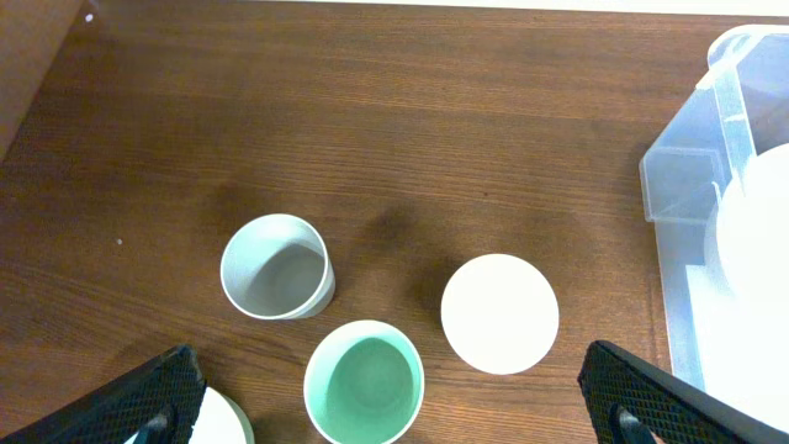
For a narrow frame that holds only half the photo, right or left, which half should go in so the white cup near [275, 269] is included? Left
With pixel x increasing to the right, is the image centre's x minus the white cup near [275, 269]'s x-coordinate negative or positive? Positive
